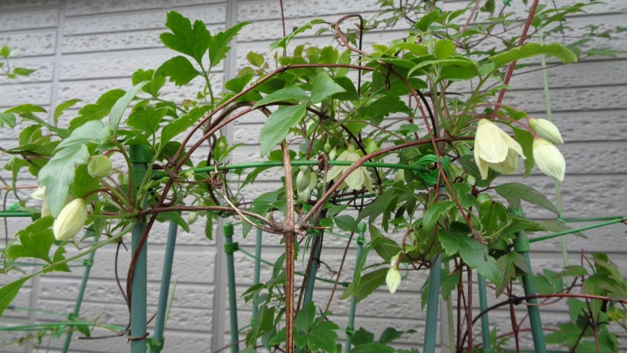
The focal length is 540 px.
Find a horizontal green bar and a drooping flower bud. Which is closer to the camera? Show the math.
Horizontal green bar: pixel (295, 163), depth: about 43.1 cm
Drooping flower bud: pixel (495, 149), depth: about 37.5 cm
Compare the depths: 37.5 < 43.1
Closer: drooping flower bud
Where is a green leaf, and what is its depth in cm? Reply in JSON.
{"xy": [67, 162], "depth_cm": 33.0}
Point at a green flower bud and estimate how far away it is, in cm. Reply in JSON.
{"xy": [70, 219], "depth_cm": 38.3}
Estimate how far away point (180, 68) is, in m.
0.463
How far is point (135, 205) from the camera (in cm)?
41.4
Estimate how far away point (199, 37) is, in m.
0.441
